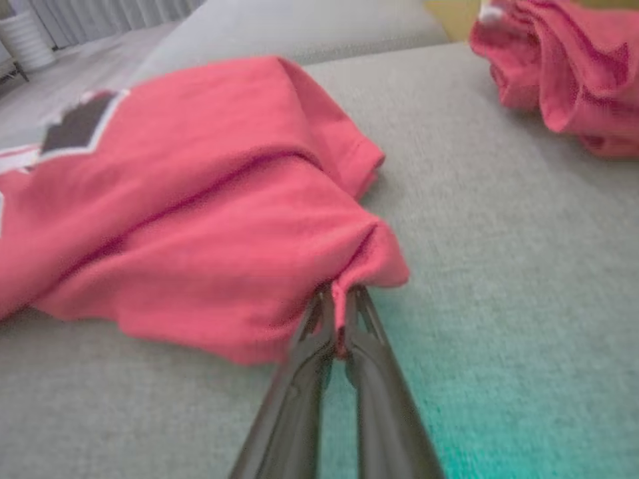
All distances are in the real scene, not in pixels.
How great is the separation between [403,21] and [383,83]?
37.3 cm

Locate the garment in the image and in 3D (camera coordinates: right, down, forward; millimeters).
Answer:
[188, 219], at (-45, -7, 116)

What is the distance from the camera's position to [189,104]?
0.454 feet

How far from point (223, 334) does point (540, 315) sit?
0.104 metres

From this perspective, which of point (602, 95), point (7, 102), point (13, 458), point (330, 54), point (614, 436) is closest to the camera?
point (614, 436)

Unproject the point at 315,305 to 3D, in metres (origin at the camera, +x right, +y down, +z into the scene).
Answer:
(-0.001, 0.019, 0.092)

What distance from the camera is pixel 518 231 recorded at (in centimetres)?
12.8

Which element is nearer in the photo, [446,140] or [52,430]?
[52,430]

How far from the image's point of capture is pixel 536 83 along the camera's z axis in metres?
0.161

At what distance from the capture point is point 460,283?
0.117 m

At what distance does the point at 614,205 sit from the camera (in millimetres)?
129

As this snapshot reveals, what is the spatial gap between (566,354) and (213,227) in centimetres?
11.8

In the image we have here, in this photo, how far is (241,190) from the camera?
11.8 centimetres

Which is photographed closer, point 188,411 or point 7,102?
point 188,411

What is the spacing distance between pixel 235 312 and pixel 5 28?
141.72 inches

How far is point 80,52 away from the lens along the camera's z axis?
9.638 ft

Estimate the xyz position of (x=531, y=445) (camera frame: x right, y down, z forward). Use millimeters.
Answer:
(57, 56, 80)

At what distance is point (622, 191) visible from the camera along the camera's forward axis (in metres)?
0.134

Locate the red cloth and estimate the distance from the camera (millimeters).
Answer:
[630, 80], 117 millimeters
